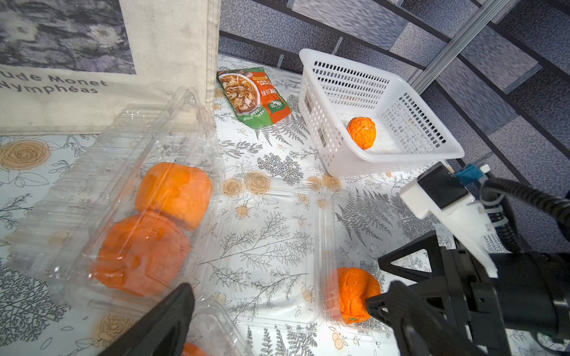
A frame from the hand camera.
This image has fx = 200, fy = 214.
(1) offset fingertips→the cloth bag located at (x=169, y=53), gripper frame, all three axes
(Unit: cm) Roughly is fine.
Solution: left: 14 cm, up: 10 cm, forward: 21 cm
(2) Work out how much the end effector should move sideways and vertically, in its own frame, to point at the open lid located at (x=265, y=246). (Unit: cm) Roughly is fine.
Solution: left: 3 cm, down: 11 cm
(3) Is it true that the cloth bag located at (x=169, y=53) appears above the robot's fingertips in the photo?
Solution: yes
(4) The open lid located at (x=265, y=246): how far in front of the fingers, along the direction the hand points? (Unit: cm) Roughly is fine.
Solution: 14 cm
